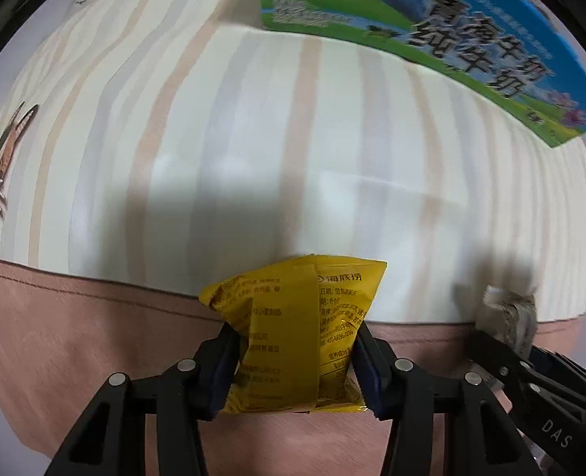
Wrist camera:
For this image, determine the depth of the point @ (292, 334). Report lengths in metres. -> approx. 0.086 meters
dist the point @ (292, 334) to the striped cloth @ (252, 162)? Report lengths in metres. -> approx. 0.082 meters
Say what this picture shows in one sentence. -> It shows black ridged gripper fingers on either side of a crumpled golden-yellow object over a striped cloth.
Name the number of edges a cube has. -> Twelve edges
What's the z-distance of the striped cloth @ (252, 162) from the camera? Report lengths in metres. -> approx. 0.117 meters
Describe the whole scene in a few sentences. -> A black gripper with ridged fingers is closed around or positioned at a crumpled, shiny golden-yellow object. Beneath it is a striped cloth with pale and brownish areas, and a green and blue patterned item lies at the top right. At the right edge, another black ridged gripper is next to a crumpled silvery object.
